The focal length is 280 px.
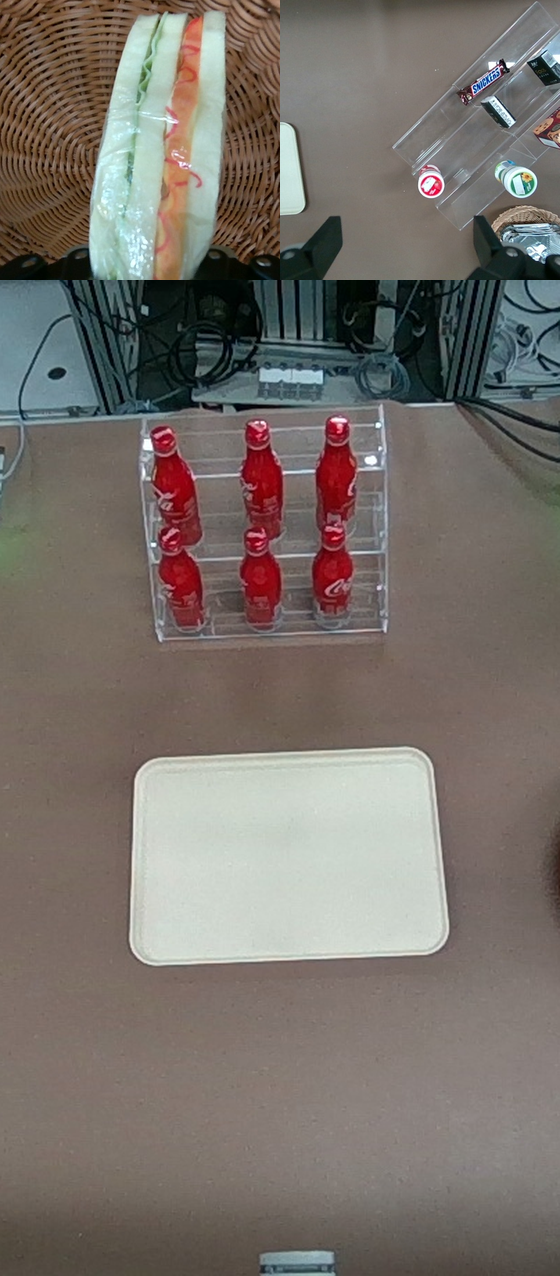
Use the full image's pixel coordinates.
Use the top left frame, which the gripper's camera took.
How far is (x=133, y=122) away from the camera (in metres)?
0.113

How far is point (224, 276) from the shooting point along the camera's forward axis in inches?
3.80

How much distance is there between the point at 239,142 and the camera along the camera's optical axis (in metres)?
0.183

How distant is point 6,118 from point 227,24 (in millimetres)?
157

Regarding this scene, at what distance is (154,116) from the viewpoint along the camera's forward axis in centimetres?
11.2

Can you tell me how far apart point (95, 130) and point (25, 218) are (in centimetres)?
9.5

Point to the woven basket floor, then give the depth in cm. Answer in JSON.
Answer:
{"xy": [29, 108], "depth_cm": 19.7}

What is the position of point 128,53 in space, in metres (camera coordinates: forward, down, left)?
(0.129, -0.039, 0.005)

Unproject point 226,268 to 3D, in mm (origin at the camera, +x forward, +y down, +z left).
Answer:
(102, 49, -32)

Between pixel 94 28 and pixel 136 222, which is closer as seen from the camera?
pixel 136 222

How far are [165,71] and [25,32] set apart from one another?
0.109m

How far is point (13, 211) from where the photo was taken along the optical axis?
0.234m

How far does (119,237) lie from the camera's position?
100mm

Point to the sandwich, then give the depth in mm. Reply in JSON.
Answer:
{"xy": [160, 174], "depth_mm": 104}

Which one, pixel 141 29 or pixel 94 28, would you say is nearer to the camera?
pixel 141 29

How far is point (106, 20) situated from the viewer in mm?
175

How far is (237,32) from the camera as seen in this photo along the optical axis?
0.150 meters

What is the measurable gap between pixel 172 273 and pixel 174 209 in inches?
0.85

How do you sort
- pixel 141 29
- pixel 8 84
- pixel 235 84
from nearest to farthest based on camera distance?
pixel 141 29 → pixel 235 84 → pixel 8 84
